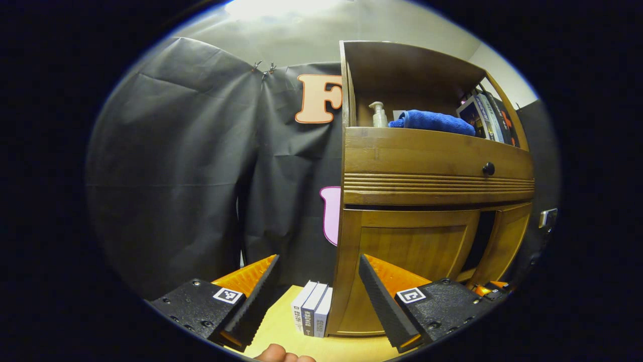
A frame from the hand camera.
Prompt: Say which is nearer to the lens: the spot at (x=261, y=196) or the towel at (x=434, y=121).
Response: The towel at (x=434, y=121).

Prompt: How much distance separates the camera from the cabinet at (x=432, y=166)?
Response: 0.221 m.

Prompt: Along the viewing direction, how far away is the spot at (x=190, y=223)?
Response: 0.336 m.

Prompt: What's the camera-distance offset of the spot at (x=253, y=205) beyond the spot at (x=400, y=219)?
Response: 0.337 m.

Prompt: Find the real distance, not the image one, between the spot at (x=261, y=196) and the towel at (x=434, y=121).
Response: 0.613 m.

